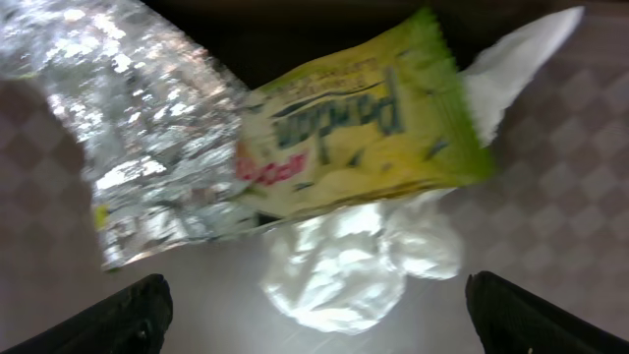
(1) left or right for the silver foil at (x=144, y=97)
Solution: Going by the photo, left.
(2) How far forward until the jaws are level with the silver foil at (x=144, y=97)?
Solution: Estimated 1.2in.
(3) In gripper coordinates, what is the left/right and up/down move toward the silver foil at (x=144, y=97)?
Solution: Shift 2.1in to the left and 2.0in up.
